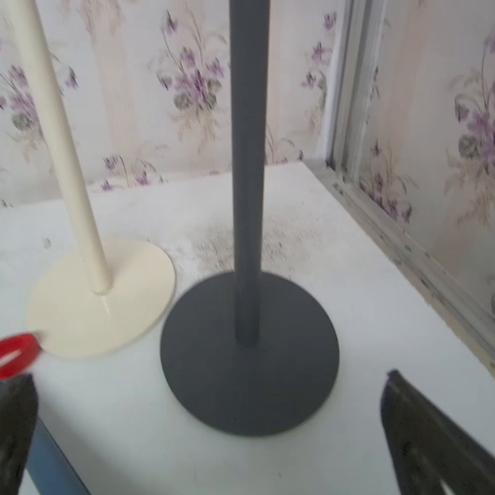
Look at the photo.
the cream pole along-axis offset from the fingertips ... 188 millimeters
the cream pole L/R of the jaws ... left
